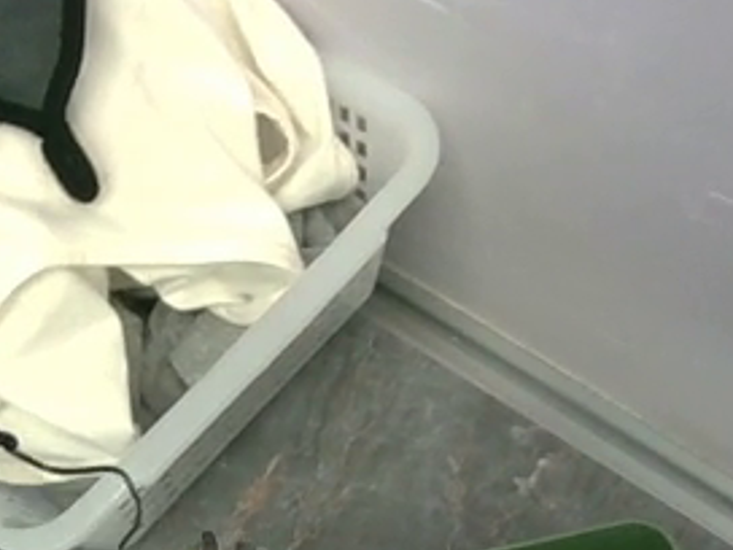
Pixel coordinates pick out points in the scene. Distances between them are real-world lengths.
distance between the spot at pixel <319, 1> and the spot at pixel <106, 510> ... 0.23 meters
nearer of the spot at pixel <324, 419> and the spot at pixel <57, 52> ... the spot at pixel <57, 52>
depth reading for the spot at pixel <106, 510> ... 0.38 meters
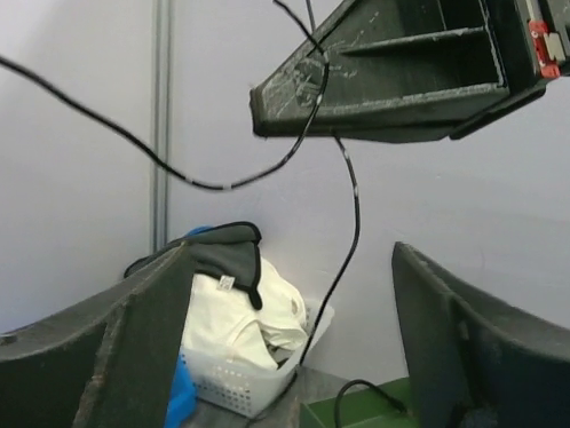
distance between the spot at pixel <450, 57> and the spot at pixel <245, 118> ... 0.69 meters
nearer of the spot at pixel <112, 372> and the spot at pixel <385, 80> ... the spot at pixel <112, 372>
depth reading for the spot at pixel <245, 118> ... 0.82 meters
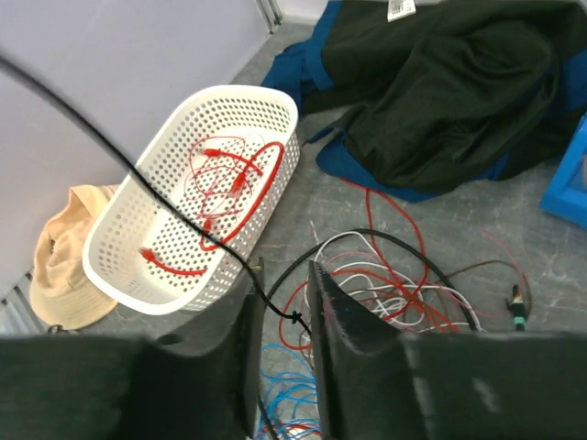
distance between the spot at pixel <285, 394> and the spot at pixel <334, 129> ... 0.37 meters
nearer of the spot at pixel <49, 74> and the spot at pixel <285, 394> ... the spot at pixel <285, 394>
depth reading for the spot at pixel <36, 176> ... 0.61 meters
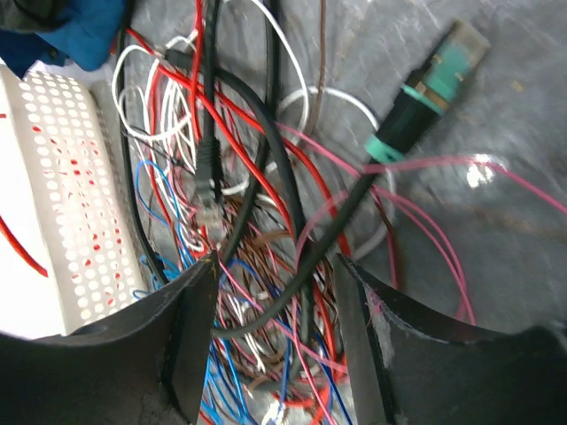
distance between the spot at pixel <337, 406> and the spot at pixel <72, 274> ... 0.27 meters
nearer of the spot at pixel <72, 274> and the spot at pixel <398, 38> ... the spot at pixel <398, 38>
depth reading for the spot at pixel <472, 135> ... 0.11 meters
